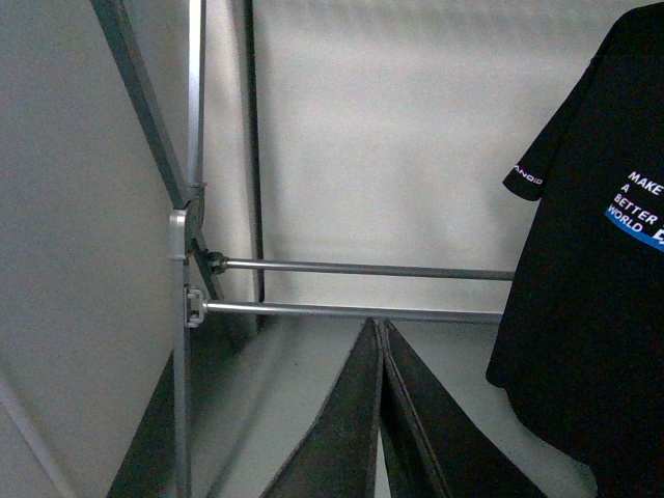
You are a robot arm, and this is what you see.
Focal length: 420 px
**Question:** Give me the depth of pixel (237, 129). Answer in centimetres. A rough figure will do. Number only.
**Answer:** 116

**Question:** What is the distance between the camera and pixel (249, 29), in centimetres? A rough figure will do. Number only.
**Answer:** 107

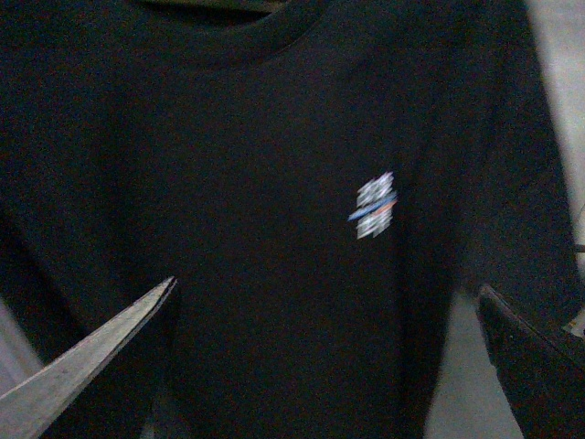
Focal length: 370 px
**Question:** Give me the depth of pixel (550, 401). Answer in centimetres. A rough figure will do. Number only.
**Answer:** 8

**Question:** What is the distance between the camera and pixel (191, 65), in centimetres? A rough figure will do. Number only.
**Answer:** 19

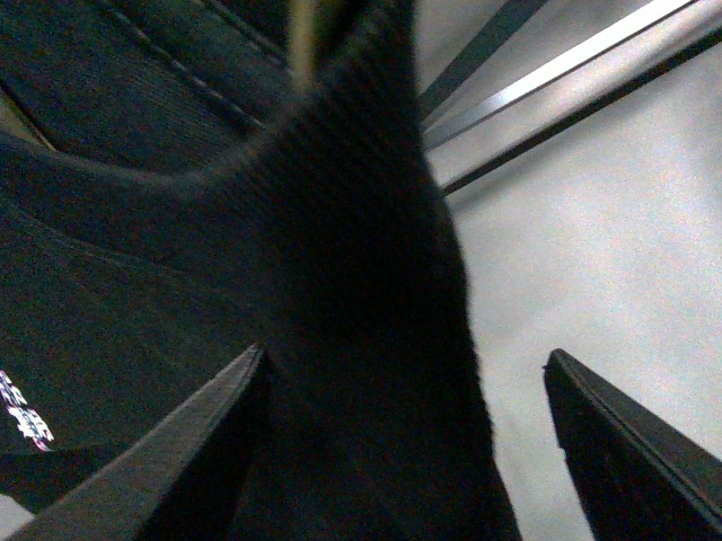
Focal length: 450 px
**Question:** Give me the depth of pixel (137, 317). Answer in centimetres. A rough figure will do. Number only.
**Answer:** 11

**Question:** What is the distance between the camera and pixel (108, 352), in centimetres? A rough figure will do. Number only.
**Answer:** 13

